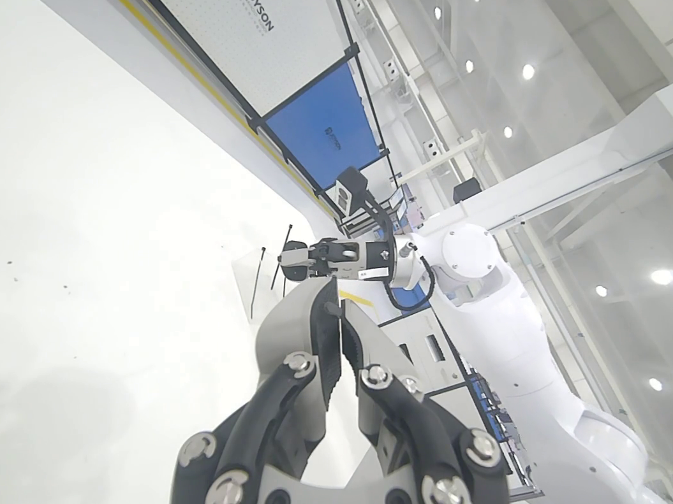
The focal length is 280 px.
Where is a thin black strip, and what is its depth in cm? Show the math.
Location: (350, 53)
Edges: (266, 120), (357, 46)
Size in the image = √((357 − 266)² + (120 − 46)²) = 117 px
Actual size ≈ 80.3 cm
Distance from the camera = focal length × actual size ÷ size in the image = 280 × 80.3 ÷ 117 = 192.2 cm
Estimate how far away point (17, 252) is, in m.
0.176
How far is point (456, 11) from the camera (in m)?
3.470
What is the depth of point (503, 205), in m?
2.623
